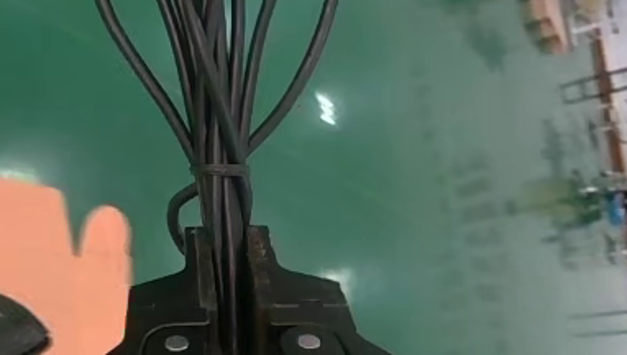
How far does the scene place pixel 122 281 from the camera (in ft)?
1.686

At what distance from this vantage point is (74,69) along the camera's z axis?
2.151ft

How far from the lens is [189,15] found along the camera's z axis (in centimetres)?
13.8

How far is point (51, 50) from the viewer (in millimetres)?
635

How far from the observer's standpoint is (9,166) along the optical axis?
1.838 ft

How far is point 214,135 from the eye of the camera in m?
0.144

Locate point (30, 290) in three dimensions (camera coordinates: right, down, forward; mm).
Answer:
(-187, 73, 446)

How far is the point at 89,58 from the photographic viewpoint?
2.222 feet

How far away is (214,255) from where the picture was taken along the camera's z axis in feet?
0.474

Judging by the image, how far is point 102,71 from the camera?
689 millimetres
